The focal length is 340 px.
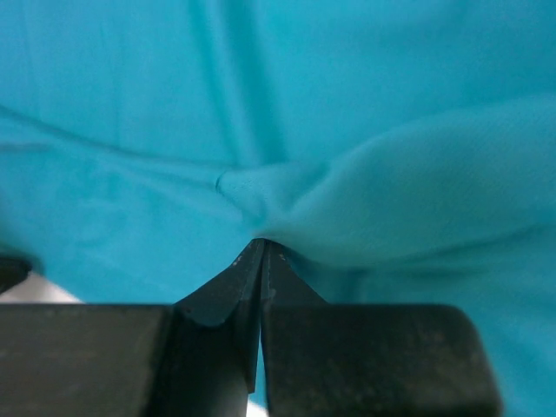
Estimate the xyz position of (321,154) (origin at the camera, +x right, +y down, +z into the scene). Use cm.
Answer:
(1.9, -2.6, 14.9)

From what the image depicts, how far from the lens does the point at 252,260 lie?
11.9 cm

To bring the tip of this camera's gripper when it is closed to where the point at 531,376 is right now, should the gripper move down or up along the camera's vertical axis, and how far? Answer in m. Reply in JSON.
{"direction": "down", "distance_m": 0.047}

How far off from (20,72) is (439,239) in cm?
26.5

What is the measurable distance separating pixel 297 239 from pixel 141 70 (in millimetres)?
123

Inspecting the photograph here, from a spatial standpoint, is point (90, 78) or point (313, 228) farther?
point (90, 78)

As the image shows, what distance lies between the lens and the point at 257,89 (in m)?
0.154

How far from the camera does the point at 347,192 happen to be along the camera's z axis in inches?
5.41

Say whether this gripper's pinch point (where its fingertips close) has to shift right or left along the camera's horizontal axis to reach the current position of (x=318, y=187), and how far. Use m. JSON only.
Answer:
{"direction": "right", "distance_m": 0.024}

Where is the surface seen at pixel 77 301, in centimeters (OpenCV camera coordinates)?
(-15.5, 6.8, 26.0)

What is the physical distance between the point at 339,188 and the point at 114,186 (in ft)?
0.481

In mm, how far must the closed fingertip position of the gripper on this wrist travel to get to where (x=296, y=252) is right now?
17

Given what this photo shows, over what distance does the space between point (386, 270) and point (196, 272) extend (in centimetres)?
10.6

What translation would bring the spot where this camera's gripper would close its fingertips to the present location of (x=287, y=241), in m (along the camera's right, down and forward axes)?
(0.010, -0.004, 0.005)

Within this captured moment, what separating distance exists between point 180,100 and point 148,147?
0.034 metres

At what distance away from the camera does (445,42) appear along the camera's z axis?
0.396ft

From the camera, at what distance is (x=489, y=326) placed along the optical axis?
0.134 m

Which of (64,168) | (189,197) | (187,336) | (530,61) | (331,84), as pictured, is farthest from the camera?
(64,168)

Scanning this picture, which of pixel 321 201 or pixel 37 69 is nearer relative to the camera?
pixel 321 201

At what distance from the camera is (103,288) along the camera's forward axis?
244 mm

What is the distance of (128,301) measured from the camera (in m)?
0.233

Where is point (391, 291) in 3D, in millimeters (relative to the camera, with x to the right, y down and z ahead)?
(50, 35, 151)

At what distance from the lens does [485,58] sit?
0.383 feet

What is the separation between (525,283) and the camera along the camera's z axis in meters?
0.125

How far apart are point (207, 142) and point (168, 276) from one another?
0.089 meters

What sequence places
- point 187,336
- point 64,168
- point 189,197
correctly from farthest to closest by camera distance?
point 64,168 > point 189,197 > point 187,336
